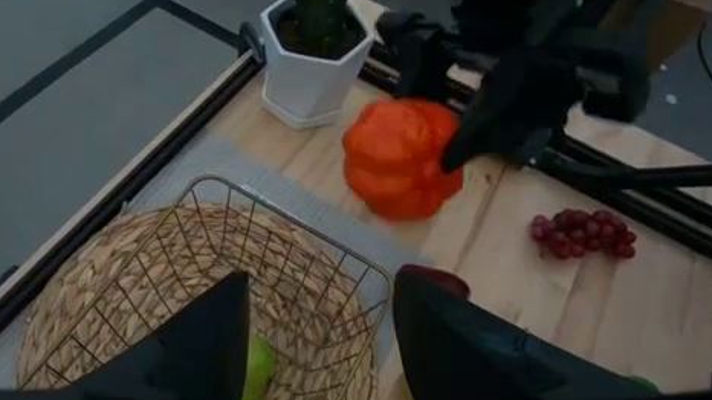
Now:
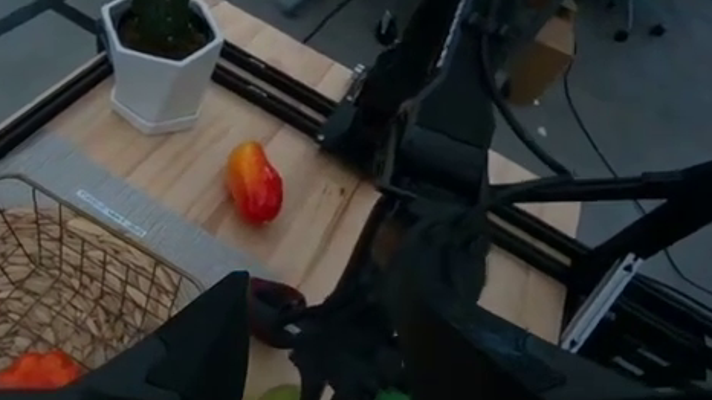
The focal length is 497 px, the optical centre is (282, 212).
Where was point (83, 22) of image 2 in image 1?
[190, 18]
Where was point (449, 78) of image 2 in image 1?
moved
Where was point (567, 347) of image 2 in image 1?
out of view
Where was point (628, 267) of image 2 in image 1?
out of view
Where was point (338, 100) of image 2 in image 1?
[475, 85]
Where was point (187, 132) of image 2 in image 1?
[332, 125]
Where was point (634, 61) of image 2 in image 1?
out of view
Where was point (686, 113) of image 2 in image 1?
out of view
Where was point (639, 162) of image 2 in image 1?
out of view
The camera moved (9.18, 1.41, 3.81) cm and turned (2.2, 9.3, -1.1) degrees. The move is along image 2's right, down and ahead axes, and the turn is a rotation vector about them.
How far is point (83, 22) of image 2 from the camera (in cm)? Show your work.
In image 1: (190, 18)
Lens distortion: small
Without the rotation = (190, 18) rotated by (-2.2, -9.3, 1.1) degrees = (109, 29)
Shift in x = 109 - 83 = 26 px
Pixels from centre = 109 - 282 = -173 px
Depth = (focal length * move right - pixels from centre * move ahead) / shift = (497 * 9.18 - (-173) * 3.81) / 26 = (4562.46 - (-659.13)) / 26 = 5221.59 / 26 = 200.8 cm
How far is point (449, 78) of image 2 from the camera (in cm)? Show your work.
In image 1: it moved, so can't triangulate
Depth by eye ~ 35.3 cm
